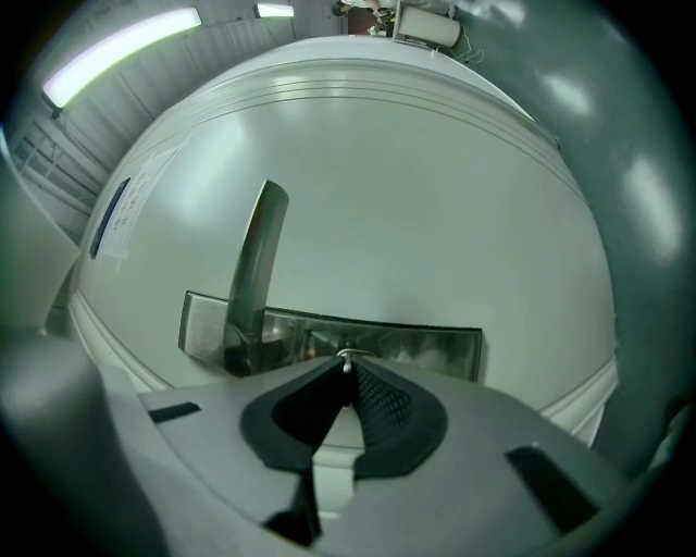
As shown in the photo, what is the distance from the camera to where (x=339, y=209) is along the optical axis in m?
0.174

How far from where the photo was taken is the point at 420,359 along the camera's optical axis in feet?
0.426

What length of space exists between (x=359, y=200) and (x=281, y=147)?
0.163 m

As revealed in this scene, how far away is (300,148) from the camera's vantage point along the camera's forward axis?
20.2cm

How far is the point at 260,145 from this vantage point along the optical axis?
0.680 feet

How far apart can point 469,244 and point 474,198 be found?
0.266 feet

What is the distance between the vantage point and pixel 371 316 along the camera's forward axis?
14.6 centimetres

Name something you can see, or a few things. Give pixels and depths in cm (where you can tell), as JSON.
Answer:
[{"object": "key", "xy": [346, 356]}, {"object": "lever handle", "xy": [256, 261], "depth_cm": 9.1}, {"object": "door lock plate", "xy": [419, 346], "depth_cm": 13.3}]

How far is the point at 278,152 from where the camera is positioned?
0.201 meters

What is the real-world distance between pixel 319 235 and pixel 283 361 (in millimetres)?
124

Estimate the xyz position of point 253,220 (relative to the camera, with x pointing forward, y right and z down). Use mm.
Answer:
(93, -60, -36)

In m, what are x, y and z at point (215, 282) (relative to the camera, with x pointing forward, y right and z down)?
(0.153, -0.147, 0.006)

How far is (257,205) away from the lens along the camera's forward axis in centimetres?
9.5

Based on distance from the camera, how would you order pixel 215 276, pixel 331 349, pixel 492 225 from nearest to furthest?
pixel 331 349, pixel 215 276, pixel 492 225

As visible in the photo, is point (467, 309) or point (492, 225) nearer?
point (467, 309)

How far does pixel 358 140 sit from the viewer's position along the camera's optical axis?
20.7 centimetres

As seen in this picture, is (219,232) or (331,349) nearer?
(331,349)

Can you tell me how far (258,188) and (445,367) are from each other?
0.958 ft
